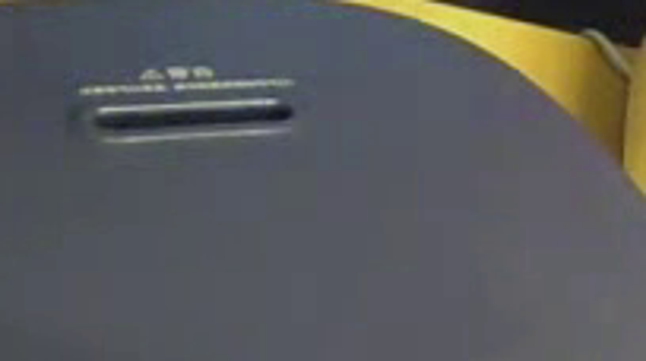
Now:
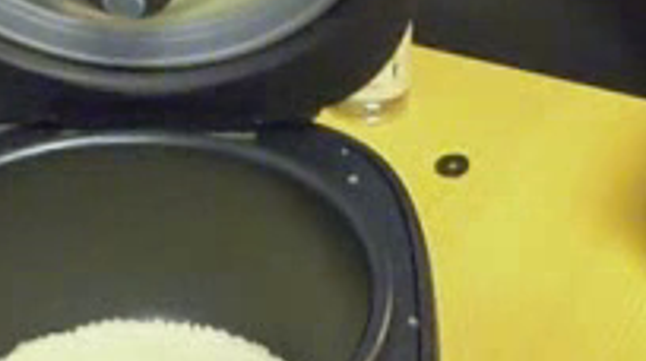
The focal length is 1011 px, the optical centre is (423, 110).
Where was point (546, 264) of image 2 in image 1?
hidden
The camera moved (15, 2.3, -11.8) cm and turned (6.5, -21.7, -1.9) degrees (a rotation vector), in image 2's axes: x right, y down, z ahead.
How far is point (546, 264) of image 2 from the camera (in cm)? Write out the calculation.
Match in image 1: hidden, so can't triangulate
Depth by eye ~ 58.7 cm
